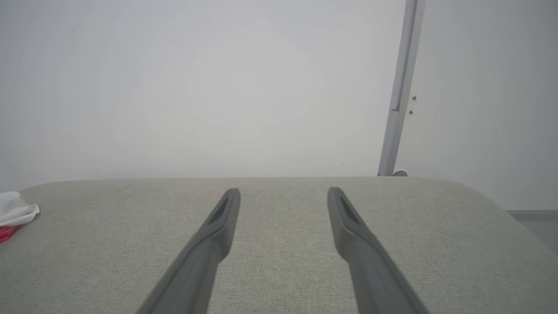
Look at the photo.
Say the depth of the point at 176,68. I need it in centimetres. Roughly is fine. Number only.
51
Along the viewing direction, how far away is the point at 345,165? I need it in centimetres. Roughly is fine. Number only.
60
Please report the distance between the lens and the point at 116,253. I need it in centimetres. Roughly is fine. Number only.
30
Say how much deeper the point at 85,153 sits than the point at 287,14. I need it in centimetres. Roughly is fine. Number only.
18
